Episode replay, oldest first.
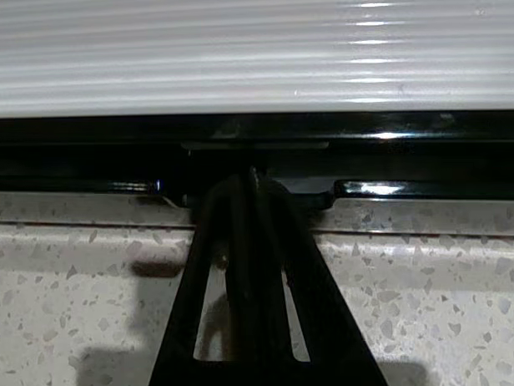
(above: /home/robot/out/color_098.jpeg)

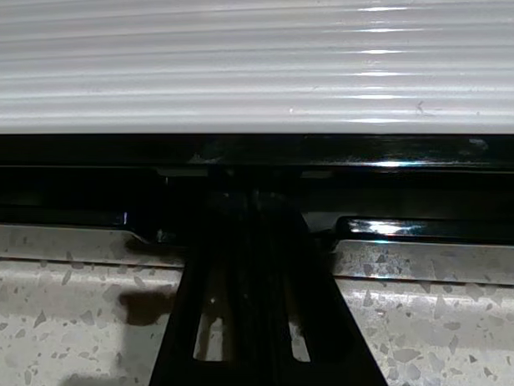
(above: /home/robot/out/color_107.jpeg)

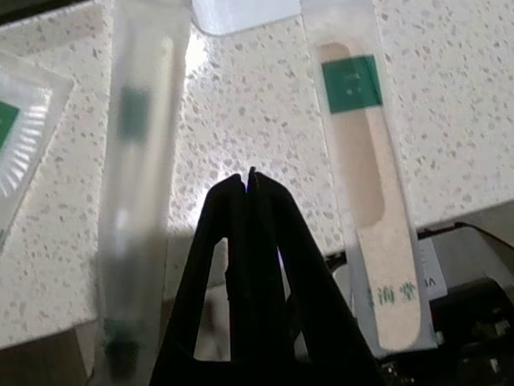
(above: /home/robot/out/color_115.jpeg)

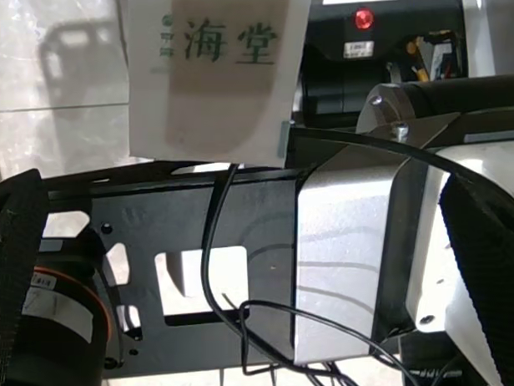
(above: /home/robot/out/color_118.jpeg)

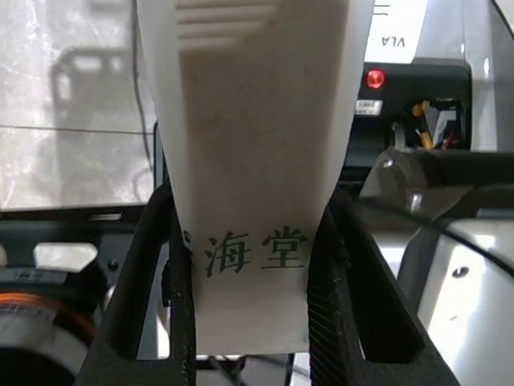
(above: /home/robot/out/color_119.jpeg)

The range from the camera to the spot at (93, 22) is 939 mm.
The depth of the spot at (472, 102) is 814 mm.
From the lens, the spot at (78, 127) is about 1032 mm away.
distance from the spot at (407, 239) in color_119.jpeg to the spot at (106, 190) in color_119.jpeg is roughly 892 mm
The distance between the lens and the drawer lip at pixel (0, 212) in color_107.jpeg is 121 mm.
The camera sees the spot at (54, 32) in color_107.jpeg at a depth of 119 mm.
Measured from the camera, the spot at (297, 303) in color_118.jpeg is 337 mm away.
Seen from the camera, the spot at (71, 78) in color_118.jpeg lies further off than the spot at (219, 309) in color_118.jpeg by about 662 mm.
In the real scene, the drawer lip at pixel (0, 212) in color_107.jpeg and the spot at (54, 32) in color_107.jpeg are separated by 43 mm, point to point.
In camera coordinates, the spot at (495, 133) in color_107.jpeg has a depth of 102 mm.
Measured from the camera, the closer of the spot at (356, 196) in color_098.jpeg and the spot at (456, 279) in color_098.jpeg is the spot at (356, 196) in color_098.jpeg.
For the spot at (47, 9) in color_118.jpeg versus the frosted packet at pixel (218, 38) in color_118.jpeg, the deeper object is the spot at (47, 9) in color_118.jpeg.
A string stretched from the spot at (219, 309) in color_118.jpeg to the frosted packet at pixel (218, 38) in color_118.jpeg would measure 246 mm.
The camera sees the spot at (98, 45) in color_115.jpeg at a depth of 292 mm.
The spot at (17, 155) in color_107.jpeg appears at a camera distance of 109 mm.
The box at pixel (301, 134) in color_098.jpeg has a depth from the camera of 127 mm.
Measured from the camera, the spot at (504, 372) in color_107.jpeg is 152 mm away.
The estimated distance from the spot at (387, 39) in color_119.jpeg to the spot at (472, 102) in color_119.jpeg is 164 mm.
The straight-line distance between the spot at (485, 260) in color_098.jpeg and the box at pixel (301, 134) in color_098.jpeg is 92 mm.
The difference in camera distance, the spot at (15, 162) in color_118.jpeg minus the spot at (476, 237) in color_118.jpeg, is 962 mm.
